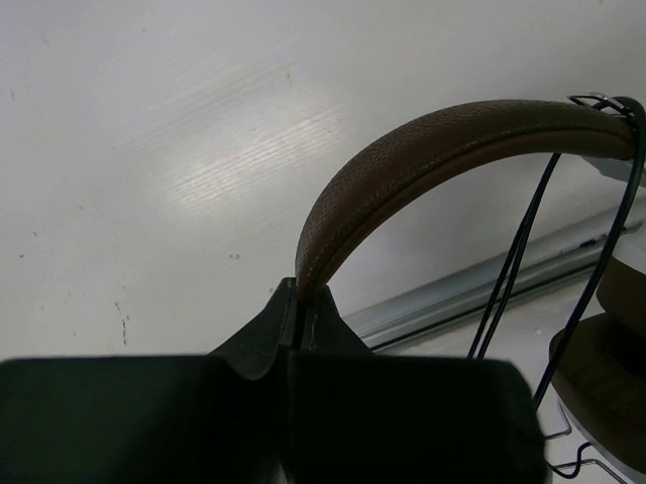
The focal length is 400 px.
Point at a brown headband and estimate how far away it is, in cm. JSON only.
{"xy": [434, 141], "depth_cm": 10.7}
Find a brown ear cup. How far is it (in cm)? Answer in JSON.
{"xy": [606, 387], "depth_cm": 15.5}
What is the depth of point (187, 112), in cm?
29.6
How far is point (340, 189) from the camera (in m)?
0.117
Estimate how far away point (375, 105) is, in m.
0.283
